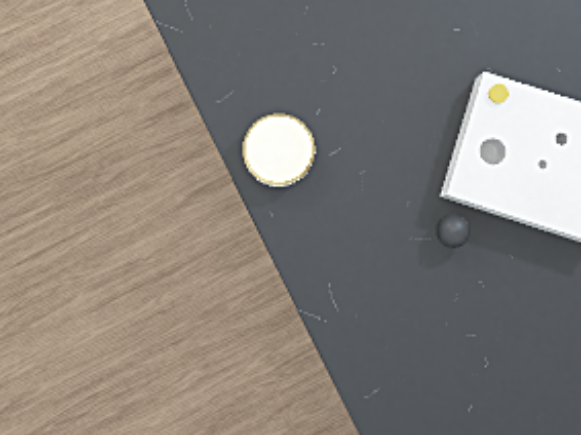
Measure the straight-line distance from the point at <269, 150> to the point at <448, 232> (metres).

0.228

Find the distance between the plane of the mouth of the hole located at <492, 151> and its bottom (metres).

0.037

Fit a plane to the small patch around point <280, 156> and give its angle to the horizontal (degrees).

0

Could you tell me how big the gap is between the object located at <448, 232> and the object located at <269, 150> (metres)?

0.164

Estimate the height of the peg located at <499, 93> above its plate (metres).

0.006

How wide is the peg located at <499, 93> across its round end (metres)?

0.023

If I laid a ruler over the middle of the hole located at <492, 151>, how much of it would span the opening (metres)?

0.032

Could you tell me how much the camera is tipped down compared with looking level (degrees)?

88

